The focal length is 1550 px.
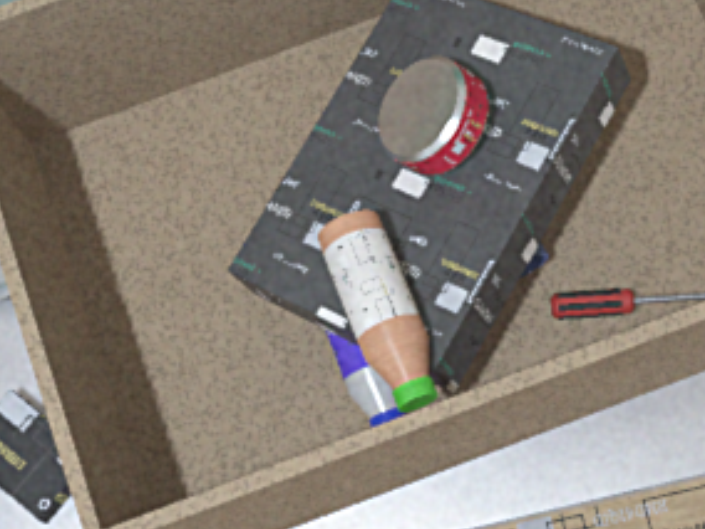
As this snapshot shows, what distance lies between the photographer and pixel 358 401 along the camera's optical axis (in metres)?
1.221

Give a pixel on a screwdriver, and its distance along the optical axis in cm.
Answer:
(611, 301), 123.5 cm

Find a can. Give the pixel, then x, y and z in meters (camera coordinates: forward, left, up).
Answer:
(433, 115), at (1.134, -0.059, 0.109)

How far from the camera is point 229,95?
1335mm

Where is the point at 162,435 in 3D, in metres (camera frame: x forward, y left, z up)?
(1.258, 0.153, -0.138)

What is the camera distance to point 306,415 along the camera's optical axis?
125.2cm

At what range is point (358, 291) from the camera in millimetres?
1100

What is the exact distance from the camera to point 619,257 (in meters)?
1.268

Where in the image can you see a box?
[458,209]

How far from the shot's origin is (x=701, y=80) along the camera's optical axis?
1.304 m

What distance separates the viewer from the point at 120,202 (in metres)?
1.316

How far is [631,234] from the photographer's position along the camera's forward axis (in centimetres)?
127.2
